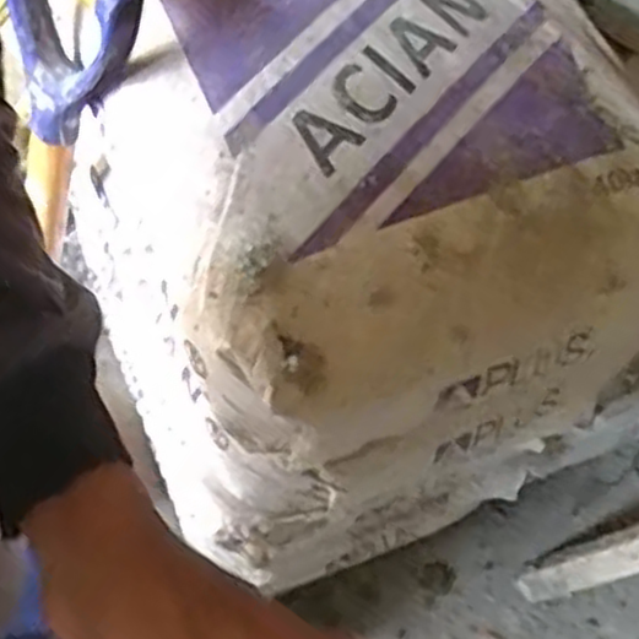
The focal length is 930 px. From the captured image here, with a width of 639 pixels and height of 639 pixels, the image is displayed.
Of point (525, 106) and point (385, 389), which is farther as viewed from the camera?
point (525, 106)

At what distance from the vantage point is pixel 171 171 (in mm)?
642

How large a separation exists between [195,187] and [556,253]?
253mm

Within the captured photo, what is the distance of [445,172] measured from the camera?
2.130 ft

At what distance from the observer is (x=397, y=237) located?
2.056ft

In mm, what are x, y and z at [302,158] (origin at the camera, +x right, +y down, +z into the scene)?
(-12, -109, 628)

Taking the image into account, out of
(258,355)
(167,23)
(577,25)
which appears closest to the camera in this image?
(258,355)

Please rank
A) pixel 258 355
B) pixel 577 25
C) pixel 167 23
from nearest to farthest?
1. pixel 258 355
2. pixel 167 23
3. pixel 577 25

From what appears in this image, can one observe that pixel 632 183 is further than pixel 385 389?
Yes

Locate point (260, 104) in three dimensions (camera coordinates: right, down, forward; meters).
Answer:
(-0.040, -0.148, 0.634)

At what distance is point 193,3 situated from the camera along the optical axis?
2.136ft

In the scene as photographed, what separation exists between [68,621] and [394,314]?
333 mm

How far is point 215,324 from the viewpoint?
1.966ft

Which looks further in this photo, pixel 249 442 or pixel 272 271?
pixel 249 442

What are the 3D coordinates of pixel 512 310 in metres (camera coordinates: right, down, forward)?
(0.129, -0.006, 0.647)

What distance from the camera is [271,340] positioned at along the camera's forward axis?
593 millimetres

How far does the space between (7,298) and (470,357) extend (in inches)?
14.23

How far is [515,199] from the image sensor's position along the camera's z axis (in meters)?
0.661

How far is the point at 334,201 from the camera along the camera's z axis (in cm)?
62.3

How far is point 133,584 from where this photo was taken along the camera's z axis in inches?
12.73

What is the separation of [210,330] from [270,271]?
0.179 ft

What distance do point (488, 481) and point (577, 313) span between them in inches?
19.47

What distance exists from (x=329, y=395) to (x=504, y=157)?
216 millimetres
